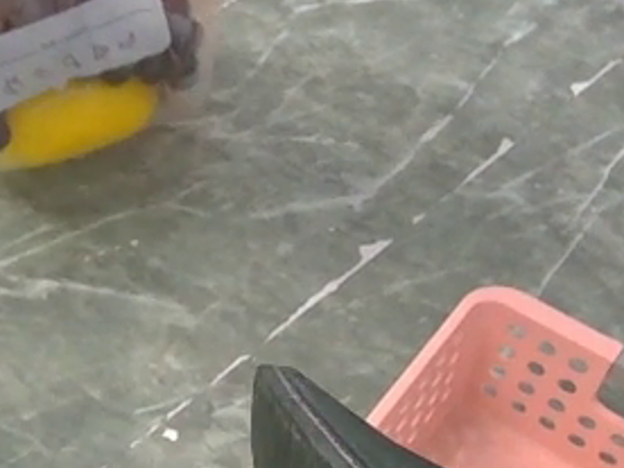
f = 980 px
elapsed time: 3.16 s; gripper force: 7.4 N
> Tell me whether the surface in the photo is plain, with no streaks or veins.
No, it has pale streaks.
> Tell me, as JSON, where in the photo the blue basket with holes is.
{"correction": "the basket with holes is pink, not blue", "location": "bottom right"}
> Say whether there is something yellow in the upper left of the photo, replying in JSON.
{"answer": "yes"}
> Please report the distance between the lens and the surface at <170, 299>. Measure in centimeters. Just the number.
55.0
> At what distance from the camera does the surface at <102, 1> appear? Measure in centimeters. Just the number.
49.1
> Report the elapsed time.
3.16 s
